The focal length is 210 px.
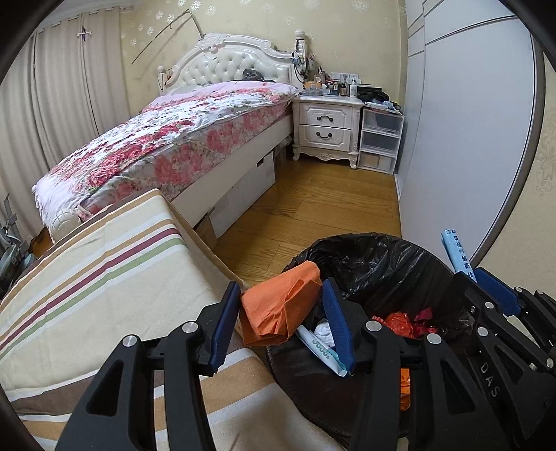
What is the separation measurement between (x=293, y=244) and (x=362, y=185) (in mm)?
760

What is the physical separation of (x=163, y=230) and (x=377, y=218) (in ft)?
3.936

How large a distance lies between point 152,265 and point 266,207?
1136 mm

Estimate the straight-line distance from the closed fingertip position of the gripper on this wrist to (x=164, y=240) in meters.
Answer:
0.147

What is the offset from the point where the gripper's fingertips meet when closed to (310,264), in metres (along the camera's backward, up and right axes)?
(0.006, 0.016, 0.017)

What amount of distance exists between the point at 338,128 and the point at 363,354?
5.424 ft

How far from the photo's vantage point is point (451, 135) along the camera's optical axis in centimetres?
48.0

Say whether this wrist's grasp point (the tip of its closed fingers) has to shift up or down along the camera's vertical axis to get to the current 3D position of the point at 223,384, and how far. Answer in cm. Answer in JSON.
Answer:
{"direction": "down", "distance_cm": 6.3}

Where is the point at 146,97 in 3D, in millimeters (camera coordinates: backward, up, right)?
(-2133, 1943, -1921)

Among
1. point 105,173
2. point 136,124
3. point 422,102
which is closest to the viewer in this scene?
point 105,173

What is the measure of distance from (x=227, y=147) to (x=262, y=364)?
0.948 meters

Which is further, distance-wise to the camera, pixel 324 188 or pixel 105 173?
pixel 324 188

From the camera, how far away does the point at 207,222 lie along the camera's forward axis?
0.976m

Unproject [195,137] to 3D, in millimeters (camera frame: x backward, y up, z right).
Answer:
(-701, 360, -321)

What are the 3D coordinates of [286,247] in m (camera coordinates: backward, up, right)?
(-1.062, -0.070, 0.029)

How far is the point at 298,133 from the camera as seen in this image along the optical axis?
1.573m

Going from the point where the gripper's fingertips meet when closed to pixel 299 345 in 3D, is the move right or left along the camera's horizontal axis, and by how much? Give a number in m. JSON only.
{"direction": "right", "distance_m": 0.024}

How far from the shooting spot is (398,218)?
116.4 centimetres

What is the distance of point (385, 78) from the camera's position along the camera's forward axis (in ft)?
4.326

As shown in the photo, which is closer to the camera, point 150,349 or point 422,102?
point 150,349

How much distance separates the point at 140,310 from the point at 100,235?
0.171 meters

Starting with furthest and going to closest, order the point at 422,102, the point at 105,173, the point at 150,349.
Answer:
the point at 422,102, the point at 105,173, the point at 150,349

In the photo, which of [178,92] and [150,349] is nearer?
[150,349]

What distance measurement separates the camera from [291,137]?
1642 mm

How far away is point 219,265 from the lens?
1.407ft

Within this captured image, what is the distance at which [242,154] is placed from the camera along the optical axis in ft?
3.418

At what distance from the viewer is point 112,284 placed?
0.164 metres
